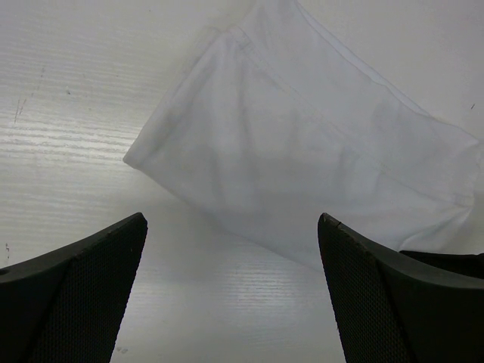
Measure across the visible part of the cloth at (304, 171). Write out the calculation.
True size ≈ 20.7 cm
Opposite edges: (256, 242), (375, 71)
Size in the image = √((375 - 256)² + (242 - 71)²) = 208 px
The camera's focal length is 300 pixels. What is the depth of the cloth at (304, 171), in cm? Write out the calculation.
Depth = focal length × true size / size in the image = 300 × 20.7 / 208 = 29.9 cm
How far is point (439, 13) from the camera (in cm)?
31.4
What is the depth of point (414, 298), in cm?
6.4
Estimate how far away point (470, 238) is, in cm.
34.7
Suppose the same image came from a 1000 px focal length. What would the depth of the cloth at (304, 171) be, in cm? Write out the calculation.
Depth = focal length × true size / size in the image = 1000 × 20.7 / 208 = 99.5 cm
